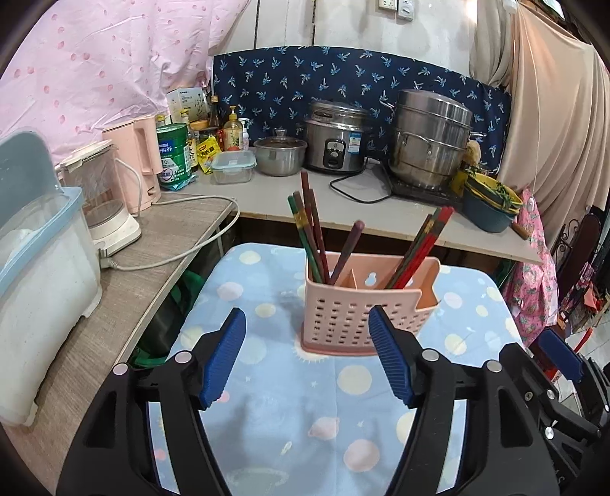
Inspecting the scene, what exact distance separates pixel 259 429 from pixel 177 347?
184 millimetres

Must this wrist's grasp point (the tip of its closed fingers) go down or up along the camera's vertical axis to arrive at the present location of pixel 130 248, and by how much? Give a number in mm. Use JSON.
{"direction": "up", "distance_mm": 33}

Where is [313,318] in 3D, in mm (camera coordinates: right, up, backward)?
(9, -89, -286)

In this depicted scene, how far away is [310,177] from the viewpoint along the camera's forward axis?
797mm

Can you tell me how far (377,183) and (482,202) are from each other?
0.389 m

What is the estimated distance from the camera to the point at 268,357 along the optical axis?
31.9cm

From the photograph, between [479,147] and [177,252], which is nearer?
[177,252]

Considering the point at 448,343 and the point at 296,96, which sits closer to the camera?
the point at 448,343

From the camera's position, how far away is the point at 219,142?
33.39 inches

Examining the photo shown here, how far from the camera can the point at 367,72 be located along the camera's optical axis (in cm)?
76.7

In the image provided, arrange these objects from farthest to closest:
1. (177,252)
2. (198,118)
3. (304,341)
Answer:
(198,118), (177,252), (304,341)

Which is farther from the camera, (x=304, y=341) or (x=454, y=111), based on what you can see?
(x=454, y=111)

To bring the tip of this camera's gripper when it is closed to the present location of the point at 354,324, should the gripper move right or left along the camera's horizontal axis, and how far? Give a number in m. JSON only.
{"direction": "right", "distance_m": 0.063}

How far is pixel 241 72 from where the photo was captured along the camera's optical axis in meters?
0.839

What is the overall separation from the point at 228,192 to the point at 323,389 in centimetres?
58.7

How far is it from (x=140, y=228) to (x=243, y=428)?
432mm

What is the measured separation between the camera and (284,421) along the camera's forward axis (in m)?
0.243

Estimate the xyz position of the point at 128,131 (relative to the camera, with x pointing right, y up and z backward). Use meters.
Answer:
(-0.420, 0.274, -0.386)

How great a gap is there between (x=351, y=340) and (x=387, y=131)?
0.974 meters

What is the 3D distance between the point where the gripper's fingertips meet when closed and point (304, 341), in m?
0.222

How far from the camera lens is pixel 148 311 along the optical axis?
286 mm

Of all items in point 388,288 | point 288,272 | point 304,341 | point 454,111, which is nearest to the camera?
point 388,288

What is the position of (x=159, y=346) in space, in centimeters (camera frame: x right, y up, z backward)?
(-37.9, -25.6, -48.2)

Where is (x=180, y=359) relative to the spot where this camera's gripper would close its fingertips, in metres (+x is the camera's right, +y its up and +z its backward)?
(-0.045, -0.006, 0.062)

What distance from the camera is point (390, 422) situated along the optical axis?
0.778 ft

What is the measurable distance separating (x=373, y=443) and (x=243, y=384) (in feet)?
0.643

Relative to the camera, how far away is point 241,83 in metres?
0.878
